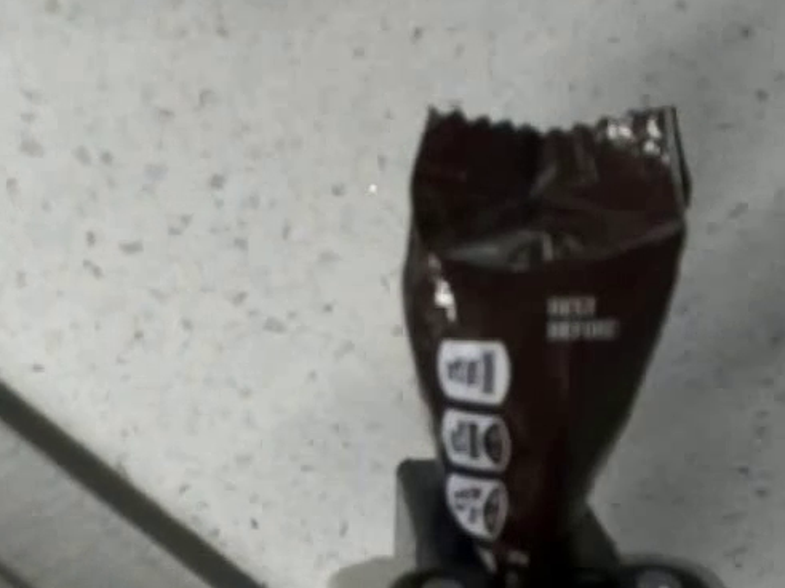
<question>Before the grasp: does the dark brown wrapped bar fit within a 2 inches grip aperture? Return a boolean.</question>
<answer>true</answer>
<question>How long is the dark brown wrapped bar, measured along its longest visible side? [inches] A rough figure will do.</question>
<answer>2 inches</answer>
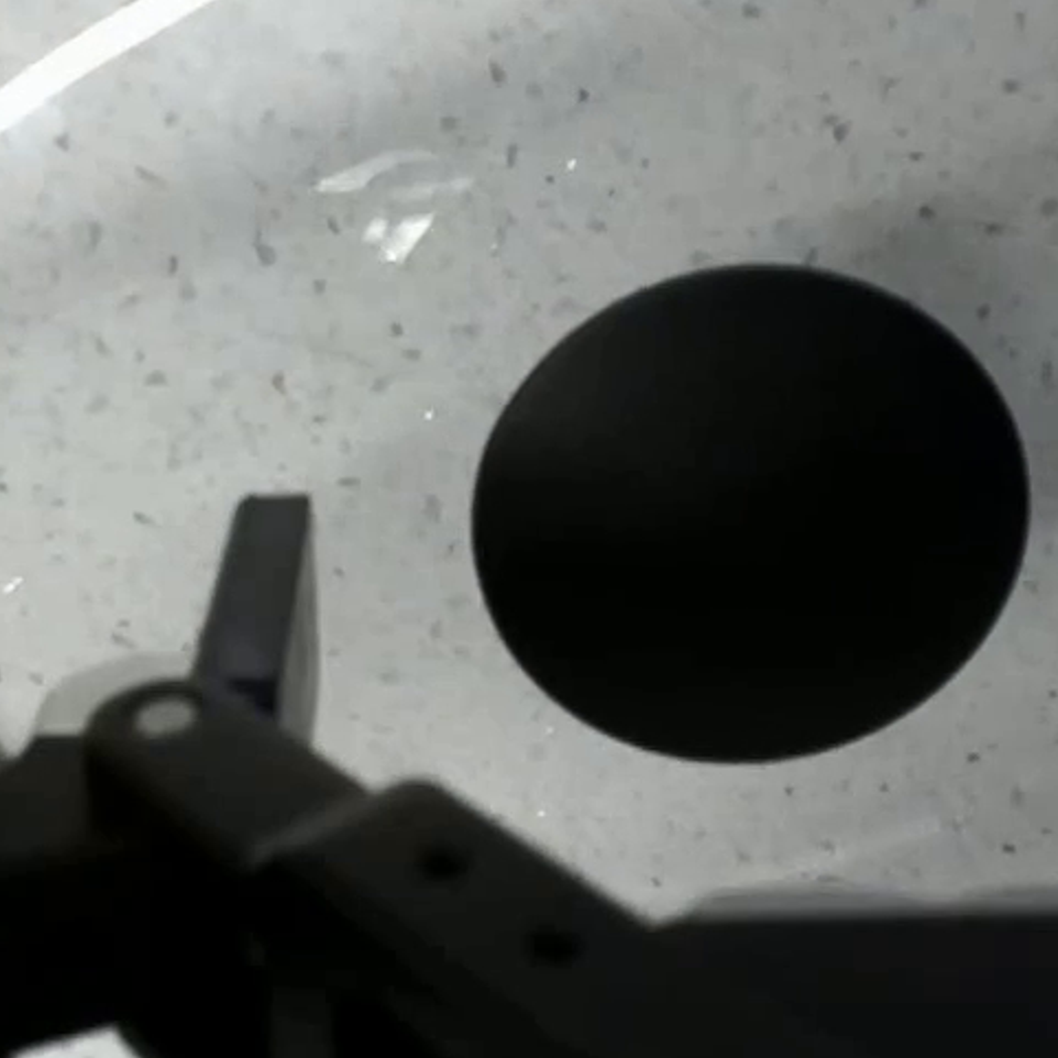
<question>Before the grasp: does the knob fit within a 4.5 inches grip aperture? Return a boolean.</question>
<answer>true</answer>
